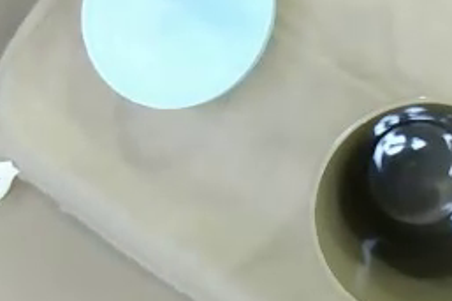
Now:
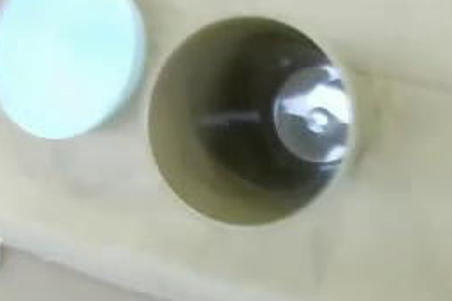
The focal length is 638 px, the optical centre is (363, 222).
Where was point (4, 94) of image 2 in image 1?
[91, 29]
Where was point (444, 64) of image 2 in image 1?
out of view
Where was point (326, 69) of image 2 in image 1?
[442, 133]
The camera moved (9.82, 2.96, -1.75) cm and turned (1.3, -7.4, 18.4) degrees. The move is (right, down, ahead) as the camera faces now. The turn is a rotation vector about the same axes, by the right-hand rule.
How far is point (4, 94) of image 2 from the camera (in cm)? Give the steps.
Match in image 1: (91, 29)
Lens distortion: too large to triangulate
Depth by eye ≈ 36.7 cm
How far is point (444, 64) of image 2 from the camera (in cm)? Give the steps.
Match in image 1: out of view, so can't triangulate
Depth by eye ≈ 37.4 cm
